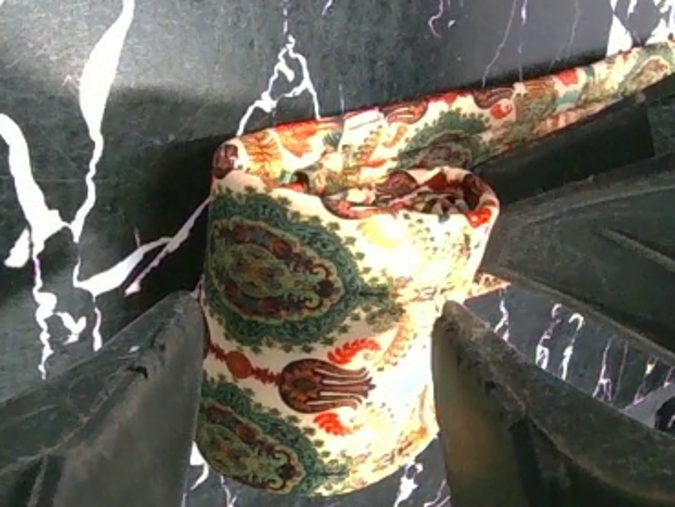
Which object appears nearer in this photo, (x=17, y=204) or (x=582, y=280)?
(x=17, y=204)

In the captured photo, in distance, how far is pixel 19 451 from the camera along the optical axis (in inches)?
2.99

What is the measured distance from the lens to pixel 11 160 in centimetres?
14.1

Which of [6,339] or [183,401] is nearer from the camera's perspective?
[183,401]

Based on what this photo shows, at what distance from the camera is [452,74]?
219mm

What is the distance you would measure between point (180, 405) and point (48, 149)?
0.056 m

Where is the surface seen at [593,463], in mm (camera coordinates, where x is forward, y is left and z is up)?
(71, -22, -18)

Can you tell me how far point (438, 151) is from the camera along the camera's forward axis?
0.717 ft

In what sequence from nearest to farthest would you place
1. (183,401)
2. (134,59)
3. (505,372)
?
1. (505,372)
2. (183,401)
3. (134,59)

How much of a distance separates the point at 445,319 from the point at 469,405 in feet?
0.081

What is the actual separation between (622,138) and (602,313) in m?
0.049

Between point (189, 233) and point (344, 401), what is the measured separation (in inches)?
2.04

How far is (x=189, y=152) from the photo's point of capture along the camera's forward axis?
0.550 feet

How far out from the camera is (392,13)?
194 mm

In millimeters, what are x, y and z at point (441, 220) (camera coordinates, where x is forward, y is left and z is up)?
(158, -21, 7)

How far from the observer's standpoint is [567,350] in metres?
0.342

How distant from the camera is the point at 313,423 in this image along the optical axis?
0.516 ft

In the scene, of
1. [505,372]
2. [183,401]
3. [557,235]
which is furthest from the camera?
[557,235]

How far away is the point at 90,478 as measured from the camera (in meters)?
0.078

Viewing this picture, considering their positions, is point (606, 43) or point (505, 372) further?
point (606, 43)

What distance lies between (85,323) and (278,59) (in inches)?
2.78

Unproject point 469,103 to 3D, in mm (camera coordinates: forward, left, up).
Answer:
(222, -37, 42)

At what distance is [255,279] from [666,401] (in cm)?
37.9
